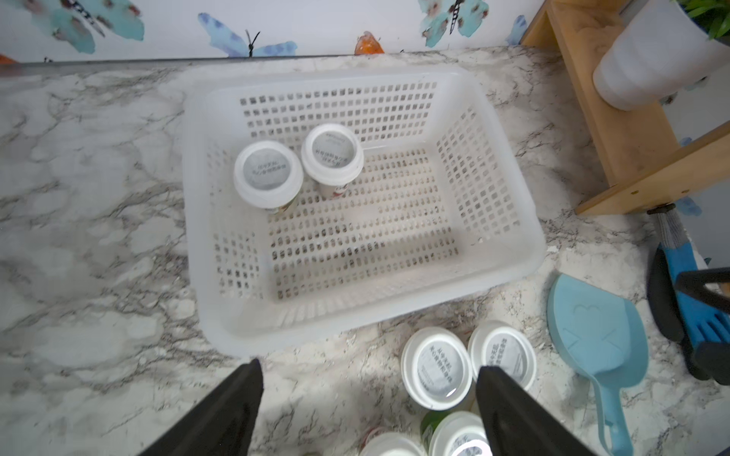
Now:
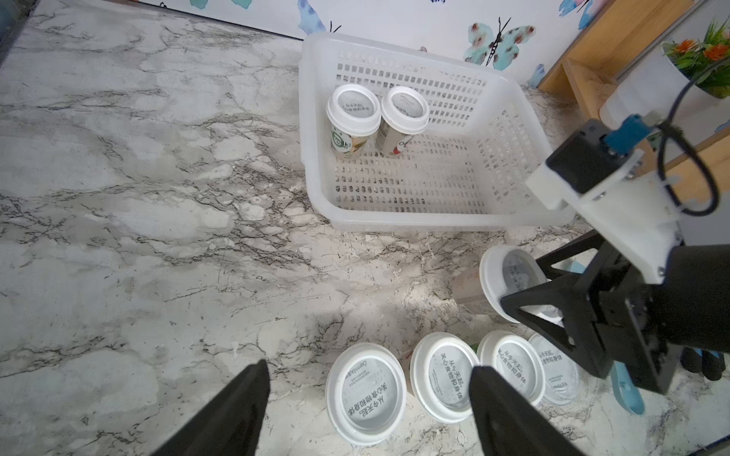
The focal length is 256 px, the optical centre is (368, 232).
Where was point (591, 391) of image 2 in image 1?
[575, 427]
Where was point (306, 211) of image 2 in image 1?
hidden
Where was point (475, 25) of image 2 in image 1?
out of view
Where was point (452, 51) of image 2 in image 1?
[405, 28]
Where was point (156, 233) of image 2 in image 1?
[80, 360]
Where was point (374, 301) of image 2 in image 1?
[327, 381]
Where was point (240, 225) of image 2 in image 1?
[170, 328]
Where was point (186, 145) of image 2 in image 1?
[97, 245]
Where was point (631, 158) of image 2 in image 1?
moved
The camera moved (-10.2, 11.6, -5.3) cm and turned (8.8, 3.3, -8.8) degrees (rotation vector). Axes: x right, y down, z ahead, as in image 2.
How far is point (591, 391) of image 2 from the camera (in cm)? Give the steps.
Same point in image 1: (575, 427)
Lens distortion: small, but non-square pixels can throw off triangulation
Depth by eye ≈ 35.3 cm
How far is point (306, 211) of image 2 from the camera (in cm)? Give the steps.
Same point in image 1: hidden, so can't triangulate
Depth by eye ≈ 34.6 cm
